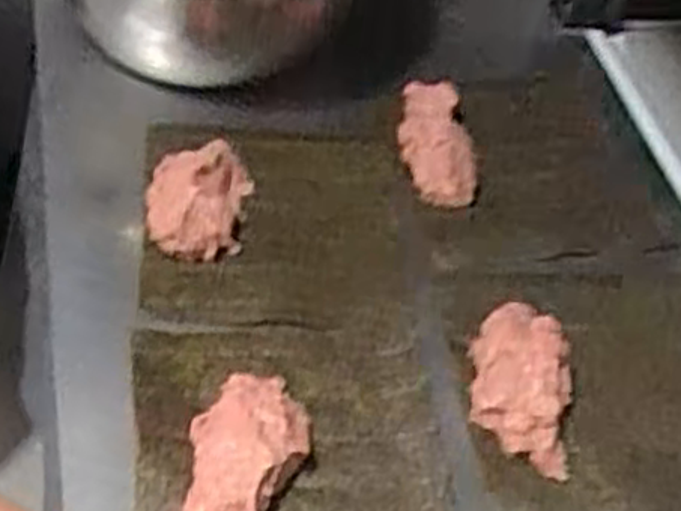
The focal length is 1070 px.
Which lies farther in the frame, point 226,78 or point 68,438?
point 226,78

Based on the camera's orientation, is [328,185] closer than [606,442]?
No

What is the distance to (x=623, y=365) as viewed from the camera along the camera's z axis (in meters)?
0.74

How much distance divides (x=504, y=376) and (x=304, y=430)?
0.14m

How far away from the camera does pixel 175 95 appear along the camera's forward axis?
87.2 centimetres

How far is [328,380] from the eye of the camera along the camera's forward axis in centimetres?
68.9

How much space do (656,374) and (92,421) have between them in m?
0.38

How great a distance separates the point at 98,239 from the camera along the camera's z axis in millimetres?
846

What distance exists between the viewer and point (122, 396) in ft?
2.19

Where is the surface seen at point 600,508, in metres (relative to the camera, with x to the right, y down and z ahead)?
(0.157, 0.154, 0.659)

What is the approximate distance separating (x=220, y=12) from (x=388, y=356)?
297mm

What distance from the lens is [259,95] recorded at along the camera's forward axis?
86.0cm

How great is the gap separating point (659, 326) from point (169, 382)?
34.5 cm

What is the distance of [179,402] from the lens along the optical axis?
0.66m

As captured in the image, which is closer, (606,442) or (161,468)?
(161,468)

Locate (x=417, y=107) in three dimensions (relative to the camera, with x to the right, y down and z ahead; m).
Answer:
(0.061, -0.119, 0.889)

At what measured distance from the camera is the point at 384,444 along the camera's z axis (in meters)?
0.66

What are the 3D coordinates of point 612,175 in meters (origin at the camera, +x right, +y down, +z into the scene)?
(0.223, -0.065, 0.926)

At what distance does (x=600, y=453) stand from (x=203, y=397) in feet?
0.82

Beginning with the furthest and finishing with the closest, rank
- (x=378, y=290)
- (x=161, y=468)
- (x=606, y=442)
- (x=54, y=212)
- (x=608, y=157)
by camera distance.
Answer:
(x=608, y=157) → (x=54, y=212) → (x=378, y=290) → (x=606, y=442) → (x=161, y=468)

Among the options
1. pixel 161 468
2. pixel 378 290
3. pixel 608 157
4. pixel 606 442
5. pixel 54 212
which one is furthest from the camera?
pixel 608 157

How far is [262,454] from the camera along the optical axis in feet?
1.99

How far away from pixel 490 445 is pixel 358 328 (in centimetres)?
11.8
